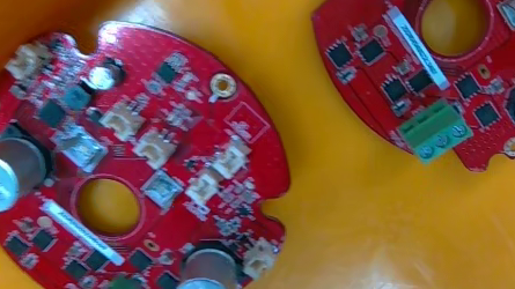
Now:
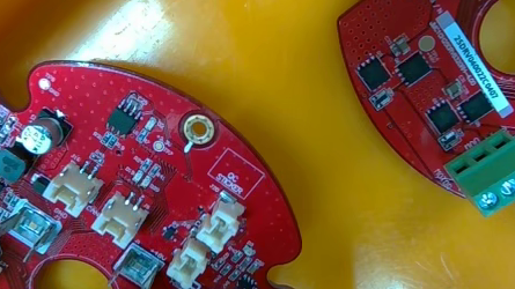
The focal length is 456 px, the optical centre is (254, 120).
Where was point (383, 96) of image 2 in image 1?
[348, 73]
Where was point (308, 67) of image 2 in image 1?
[289, 50]
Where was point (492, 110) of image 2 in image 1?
[432, 83]
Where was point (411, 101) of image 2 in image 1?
[369, 76]
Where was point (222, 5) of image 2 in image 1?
[222, 1]
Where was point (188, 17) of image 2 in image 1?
[195, 11]
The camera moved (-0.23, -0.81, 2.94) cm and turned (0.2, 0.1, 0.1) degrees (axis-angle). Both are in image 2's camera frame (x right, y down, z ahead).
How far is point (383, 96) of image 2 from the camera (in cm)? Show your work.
Same point in image 1: (348, 73)
Lens distortion: small
Corrected for the turn = (348, 73) rotated by (-0.2, -0.1, -0.1) degrees = (347, 74)
Shift in x = 347 - 383 = -36 px
Pixels from centre = 347 - 254 = 93 px
Depth = (focal length × move right - pixels from centre × move ahead) / shift = (456 × (-0.23) - 93 × 2.94) / (-36) = (-104.88 - 273.42) / (-36) = -378.3 / (-36) = 10.5 cm
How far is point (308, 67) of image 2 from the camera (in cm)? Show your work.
Same point in image 1: (289, 50)
Lens distortion: small
Corrected for the turn = (289, 50) rotated by (-0.2, -0.1, -0.1) degrees = (288, 52)
Shift in x = 288 - 308 = -20 px
Pixels from centre = 288 - 254 = 34 px
Depth = (focal length × move right - pixels from centre × move ahead) / shift = (456 × (-0.23) - 34 × 2.94) / (-20) = (-104.88 - 99.96) / (-20) = -204.84 / (-20) = 10.2 cm
